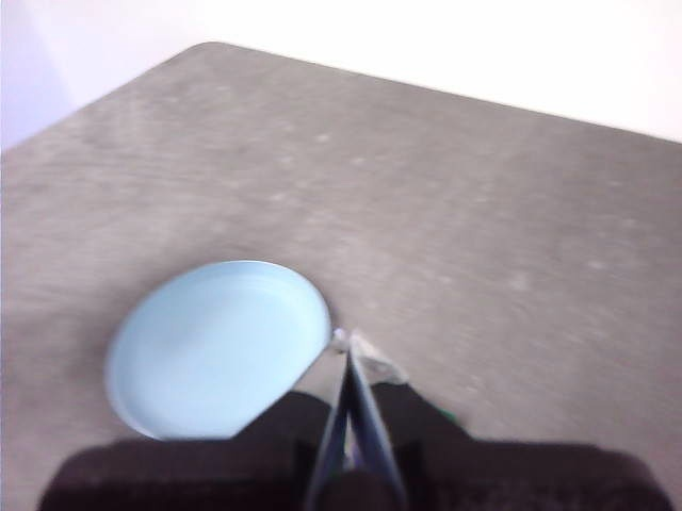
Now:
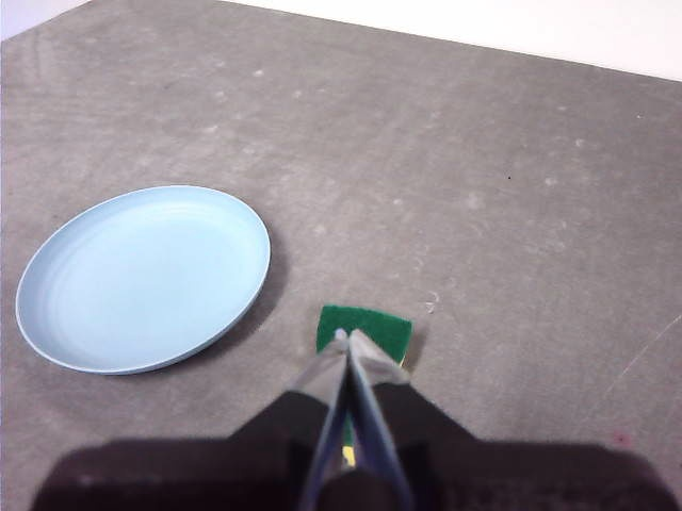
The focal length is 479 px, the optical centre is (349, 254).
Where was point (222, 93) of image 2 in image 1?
[289, 158]
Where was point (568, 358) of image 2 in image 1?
hidden
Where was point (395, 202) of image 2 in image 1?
[445, 280]
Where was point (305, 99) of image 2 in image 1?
[364, 167]
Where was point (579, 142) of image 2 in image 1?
[629, 222]
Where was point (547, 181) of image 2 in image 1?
[593, 264]
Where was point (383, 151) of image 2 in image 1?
[434, 225]
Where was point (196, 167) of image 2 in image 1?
[264, 235]
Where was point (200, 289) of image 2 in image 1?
[266, 360]
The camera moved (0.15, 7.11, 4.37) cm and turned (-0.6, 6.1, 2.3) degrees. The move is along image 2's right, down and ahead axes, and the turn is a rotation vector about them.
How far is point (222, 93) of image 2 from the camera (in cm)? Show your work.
Same point in image 1: (289, 158)
Lens distortion: small
Corrected for the turn = (289, 158) rotated by (0.6, -6.1, -2.3) degrees = (232, 154)
Shift in y = 154 − 93 = 61 px
Pixels from centre = 154 − 254 = -100 px
Depth = (focal length × move down − pixels from centre × move ahead) / shift = (479 × 7.11 − (-100) × 4.37) / 61 = (3405.69 − (-437)) / 61 = 3842.69 / 61 = 63.0 cm
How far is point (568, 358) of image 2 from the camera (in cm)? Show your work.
Same point in image 1: hidden, so can't triangulate
Estimated depth ≈ 35.7 cm
